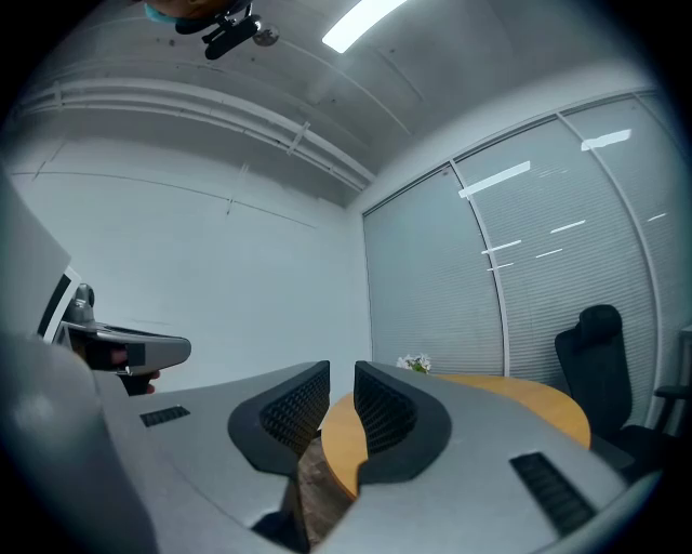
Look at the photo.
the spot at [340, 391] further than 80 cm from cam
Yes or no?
yes
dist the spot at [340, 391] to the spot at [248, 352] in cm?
88 cm
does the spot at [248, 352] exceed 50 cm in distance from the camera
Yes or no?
yes
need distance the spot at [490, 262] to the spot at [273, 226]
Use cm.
167 cm
